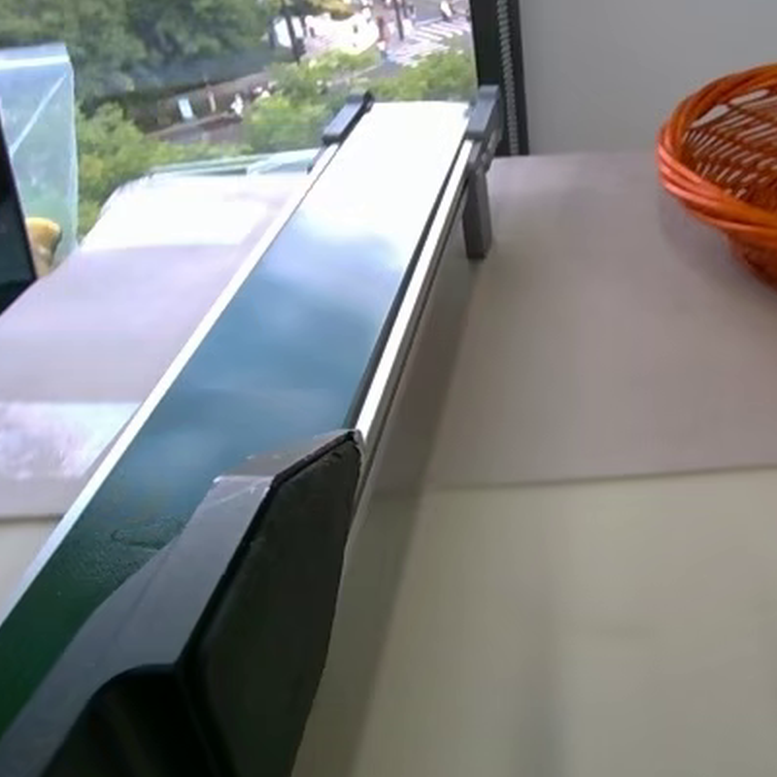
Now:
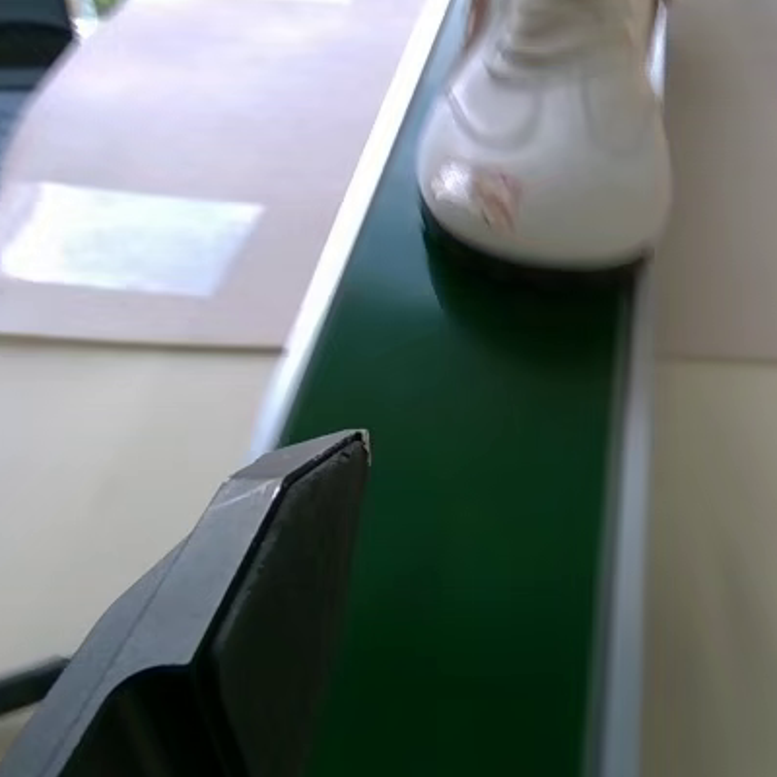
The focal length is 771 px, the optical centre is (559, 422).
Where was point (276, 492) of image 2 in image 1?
on the gripper
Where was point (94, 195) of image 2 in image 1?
[6, 407]
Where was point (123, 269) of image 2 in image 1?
[16, 461]
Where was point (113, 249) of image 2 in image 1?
[12, 447]
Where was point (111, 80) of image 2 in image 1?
[41, 319]
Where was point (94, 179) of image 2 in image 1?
[9, 395]
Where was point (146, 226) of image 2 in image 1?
[43, 427]
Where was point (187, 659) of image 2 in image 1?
on the gripper
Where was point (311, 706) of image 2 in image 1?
on the gripper
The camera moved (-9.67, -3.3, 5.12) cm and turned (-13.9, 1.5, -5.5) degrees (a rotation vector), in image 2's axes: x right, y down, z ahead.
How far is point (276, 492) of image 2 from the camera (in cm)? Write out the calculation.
Same point in image 1: it moves with the camera, so can't triangulate
Depth: about 7.5 cm
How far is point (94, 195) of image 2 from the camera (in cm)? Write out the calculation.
Same point in image 1: (6, 407)
Lens distortion: too large to triangulate
Depth: about 32.4 cm
